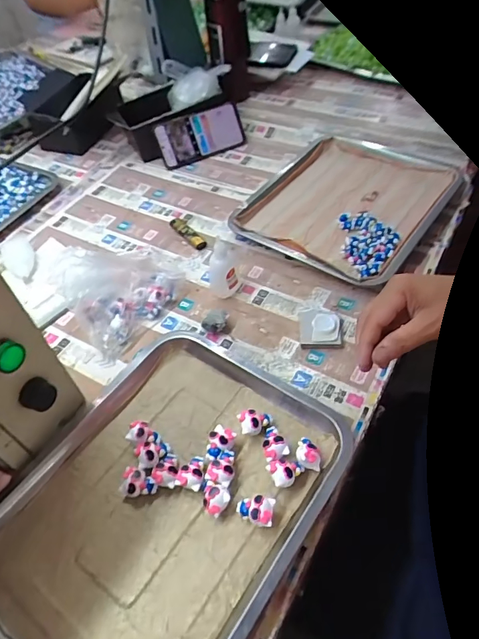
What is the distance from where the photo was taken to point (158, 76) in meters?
0.77

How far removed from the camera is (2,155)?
0.84m

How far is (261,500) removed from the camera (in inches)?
16.19

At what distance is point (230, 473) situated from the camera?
1.425 feet

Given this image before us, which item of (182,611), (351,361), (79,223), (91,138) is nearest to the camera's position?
(182,611)

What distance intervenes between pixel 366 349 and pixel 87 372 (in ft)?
1.10

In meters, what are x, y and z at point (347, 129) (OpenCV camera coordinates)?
(0.187, -0.328, 0.776)

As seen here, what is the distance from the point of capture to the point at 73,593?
1.299 ft

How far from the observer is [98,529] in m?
0.43

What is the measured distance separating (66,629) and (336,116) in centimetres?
81.3

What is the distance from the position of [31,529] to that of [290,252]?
0.44m

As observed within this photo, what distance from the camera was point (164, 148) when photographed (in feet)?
2.45

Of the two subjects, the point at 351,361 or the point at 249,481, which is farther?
the point at 351,361

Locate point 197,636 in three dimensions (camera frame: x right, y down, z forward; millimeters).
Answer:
(-35, 260, 368)

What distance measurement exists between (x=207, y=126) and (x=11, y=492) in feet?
2.00

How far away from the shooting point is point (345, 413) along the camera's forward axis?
1.579 ft

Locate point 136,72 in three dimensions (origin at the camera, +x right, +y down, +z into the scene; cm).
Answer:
(-19.6, -46.9, 85.1)

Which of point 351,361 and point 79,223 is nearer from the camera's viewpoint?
point 351,361

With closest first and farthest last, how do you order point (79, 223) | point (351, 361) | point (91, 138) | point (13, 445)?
point (13, 445)
point (351, 361)
point (79, 223)
point (91, 138)

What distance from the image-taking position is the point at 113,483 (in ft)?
1.49

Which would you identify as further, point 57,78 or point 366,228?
point 57,78

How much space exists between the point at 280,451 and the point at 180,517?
114 millimetres

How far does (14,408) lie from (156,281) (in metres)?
0.24
